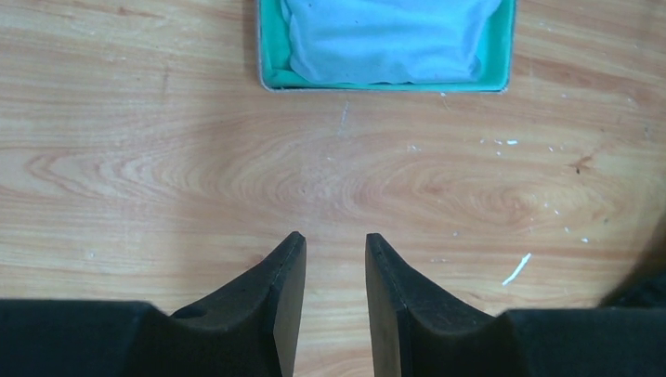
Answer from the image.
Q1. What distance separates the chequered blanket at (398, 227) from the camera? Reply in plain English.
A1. This photo doesn't show any chequered blanket.

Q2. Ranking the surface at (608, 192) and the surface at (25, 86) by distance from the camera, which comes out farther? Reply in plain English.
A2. Probably the surface at (608, 192).

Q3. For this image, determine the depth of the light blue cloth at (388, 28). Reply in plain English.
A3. The light blue cloth at (388, 28) sits about 23.7 centimetres away.

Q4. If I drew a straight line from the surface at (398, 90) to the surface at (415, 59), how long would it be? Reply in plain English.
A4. About 2.5 centimetres.

